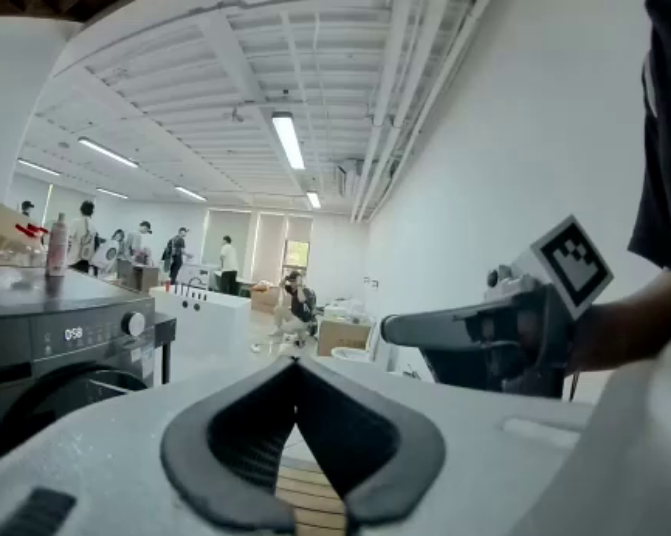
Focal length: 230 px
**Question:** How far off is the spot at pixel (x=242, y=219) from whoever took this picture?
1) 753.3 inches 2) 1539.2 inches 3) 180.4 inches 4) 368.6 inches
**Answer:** 3) 180.4 inches

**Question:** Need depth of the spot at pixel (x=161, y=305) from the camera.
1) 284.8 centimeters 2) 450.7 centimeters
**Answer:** 1) 284.8 centimeters

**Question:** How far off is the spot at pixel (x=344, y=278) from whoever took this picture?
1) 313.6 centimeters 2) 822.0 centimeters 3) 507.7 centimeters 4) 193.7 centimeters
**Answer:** 3) 507.7 centimeters

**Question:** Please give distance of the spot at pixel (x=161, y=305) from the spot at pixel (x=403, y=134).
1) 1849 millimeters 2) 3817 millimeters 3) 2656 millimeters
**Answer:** 2) 3817 millimeters

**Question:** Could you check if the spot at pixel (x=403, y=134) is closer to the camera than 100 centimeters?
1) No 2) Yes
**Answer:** 1) No

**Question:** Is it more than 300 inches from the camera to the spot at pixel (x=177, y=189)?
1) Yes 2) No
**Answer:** 2) No

